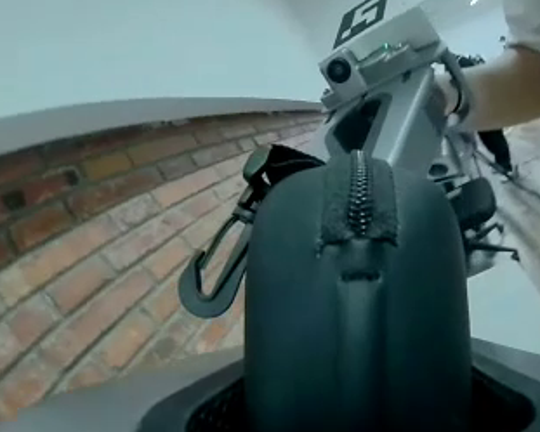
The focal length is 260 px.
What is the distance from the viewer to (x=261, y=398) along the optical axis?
0.231 ft

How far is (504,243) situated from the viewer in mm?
1278

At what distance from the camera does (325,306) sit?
0.220 ft

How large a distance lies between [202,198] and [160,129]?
216 mm

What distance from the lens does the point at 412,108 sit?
0.362 feet

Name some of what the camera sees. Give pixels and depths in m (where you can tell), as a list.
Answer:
- dark clip hook [212, 271]
- case [358, 325]: 0.062 m
- zipper [358, 202]: 0.069 m

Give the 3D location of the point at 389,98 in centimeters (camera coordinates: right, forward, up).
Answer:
(6.6, 13.3, 7.0)

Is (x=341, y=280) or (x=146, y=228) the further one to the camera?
(x=146, y=228)

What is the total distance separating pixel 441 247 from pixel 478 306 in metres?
0.47

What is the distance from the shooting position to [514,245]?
121.3cm

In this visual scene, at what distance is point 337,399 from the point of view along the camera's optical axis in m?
0.06

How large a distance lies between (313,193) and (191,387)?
0.07 m

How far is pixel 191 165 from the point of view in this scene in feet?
2.44

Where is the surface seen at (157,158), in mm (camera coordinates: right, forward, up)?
(-282, 660, 137)

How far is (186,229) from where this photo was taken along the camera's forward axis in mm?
641

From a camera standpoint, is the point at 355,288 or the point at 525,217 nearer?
the point at 355,288

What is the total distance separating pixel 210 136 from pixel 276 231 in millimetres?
844

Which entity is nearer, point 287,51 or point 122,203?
point 122,203
